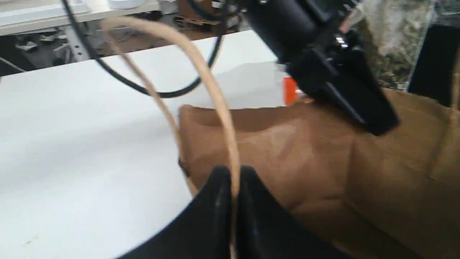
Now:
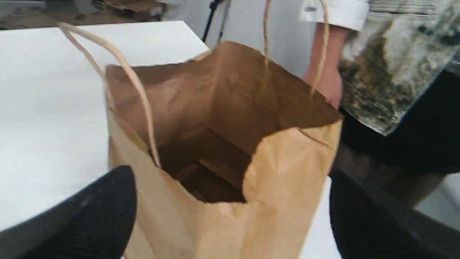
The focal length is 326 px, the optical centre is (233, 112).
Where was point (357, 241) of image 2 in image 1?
on the gripper
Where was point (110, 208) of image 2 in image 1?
on the gripper
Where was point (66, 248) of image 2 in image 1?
on the gripper
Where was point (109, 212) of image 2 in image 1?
on the gripper
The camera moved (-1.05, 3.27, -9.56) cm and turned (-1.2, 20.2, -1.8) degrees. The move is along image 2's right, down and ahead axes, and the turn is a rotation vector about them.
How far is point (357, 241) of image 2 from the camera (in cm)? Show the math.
Same point in image 1: it moves with the camera, so can't triangulate
Depth by eye ≈ 9.8 cm
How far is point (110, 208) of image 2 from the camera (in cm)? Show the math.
Same point in image 1: it moves with the camera, so can't triangulate
Depth by eye ≈ 9.7 cm
